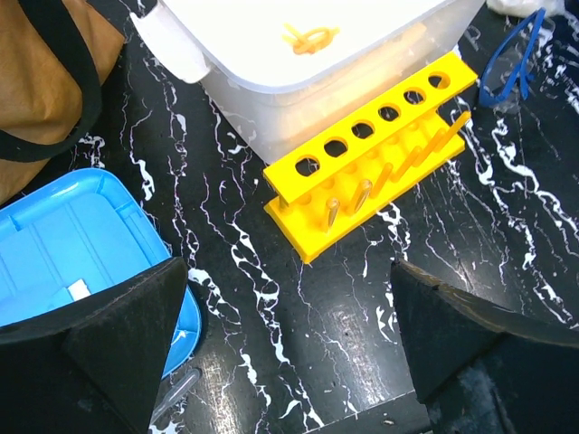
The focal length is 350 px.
Query: Depth-wise, pixel (447, 367) or pixel (488, 110): which comes first?
Result: Pixel (447, 367).
Query: If you measured straight from the yellow rack seen at (371, 163) to the bench seen at (298, 348) with a ruler, what would you get?
Result: 21 cm.
Query: Please tell me the depth of the yellow rack seen at (371, 163) as seen from the camera.
Result: 40 cm.
